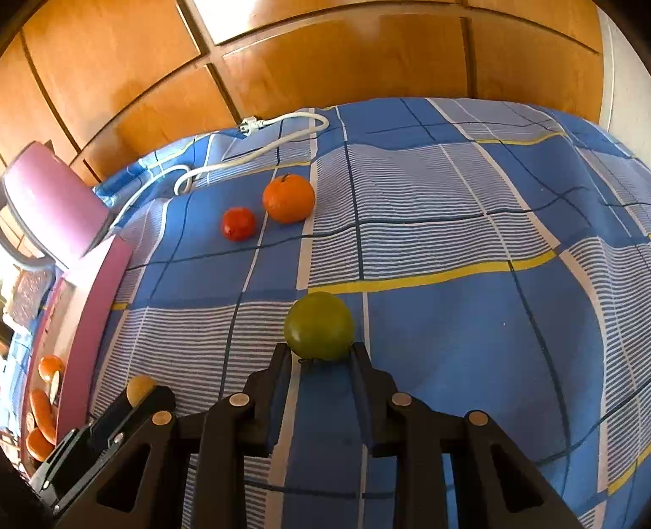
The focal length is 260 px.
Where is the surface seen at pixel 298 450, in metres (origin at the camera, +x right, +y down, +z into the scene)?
(-0.012, 0.083, 0.095)

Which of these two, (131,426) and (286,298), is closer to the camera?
(131,426)

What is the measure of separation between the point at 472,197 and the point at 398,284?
0.099m

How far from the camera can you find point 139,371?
0.461ft

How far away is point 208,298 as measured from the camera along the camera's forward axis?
17.0cm

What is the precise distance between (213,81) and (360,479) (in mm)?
482

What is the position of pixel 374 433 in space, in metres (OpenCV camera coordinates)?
(0.015, 0.049, 0.064)

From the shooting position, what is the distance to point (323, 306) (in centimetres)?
11.5

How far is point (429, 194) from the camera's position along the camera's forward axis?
0.180 meters

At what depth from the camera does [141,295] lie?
19.2 cm

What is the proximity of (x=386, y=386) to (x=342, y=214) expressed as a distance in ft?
0.422

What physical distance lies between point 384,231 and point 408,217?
2.1cm

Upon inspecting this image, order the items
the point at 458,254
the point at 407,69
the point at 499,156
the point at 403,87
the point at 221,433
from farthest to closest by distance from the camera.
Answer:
1. the point at 403,87
2. the point at 407,69
3. the point at 499,156
4. the point at 458,254
5. the point at 221,433

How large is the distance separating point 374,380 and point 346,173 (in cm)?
17.0

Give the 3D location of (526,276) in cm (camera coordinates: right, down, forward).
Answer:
(11.8, 0.5, 11.9)

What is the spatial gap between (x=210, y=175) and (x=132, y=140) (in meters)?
0.282

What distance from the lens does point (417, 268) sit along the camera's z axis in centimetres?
14.3

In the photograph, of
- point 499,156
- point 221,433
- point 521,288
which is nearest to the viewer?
point 221,433

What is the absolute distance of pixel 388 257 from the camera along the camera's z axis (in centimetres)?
15.2

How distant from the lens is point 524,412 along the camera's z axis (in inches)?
2.90

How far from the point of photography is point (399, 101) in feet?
0.981

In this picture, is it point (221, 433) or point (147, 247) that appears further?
point (147, 247)

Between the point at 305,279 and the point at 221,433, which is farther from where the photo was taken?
the point at 305,279
